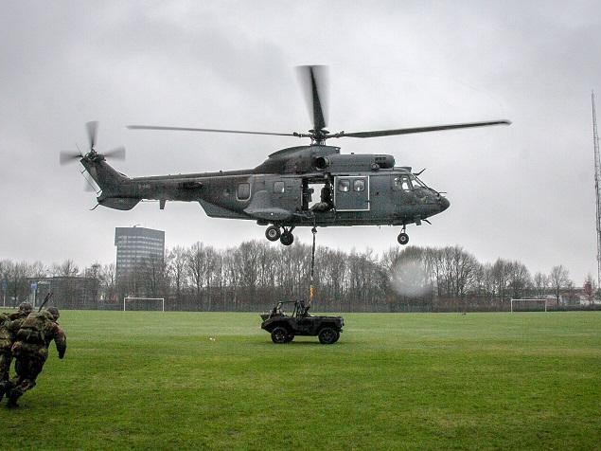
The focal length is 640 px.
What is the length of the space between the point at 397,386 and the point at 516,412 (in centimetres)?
404

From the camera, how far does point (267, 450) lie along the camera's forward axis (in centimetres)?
1136

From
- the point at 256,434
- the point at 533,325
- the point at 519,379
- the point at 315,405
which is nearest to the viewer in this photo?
the point at 256,434

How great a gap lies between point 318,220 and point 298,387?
7.15 metres

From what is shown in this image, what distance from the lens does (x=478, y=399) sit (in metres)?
15.9

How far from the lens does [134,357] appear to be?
24.1 metres

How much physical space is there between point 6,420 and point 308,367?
1010 centimetres

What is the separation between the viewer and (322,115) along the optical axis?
20.6 meters

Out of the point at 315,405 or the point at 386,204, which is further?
the point at 386,204

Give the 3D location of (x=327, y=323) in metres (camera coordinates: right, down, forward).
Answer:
(1.24, 4.55, 29.79)

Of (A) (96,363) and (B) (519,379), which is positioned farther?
(A) (96,363)

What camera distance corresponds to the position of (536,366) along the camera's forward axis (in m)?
22.1

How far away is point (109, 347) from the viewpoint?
91.9 ft

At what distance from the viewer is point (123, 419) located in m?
13.7

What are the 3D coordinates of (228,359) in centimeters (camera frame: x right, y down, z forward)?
(-262, 488, 2345)

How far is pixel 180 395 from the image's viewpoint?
53.4ft

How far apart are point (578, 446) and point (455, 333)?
2881 centimetres

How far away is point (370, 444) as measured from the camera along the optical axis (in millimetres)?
11706

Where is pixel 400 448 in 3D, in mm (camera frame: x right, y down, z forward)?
(1799, 3995, 11451)

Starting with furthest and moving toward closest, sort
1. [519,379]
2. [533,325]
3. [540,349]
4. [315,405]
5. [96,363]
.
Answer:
1. [533,325]
2. [540,349]
3. [96,363]
4. [519,379]
5. [315,405]

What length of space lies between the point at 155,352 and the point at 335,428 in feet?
47.4

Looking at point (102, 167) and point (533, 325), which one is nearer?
point (102, 167)

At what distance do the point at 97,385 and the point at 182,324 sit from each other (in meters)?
33.3
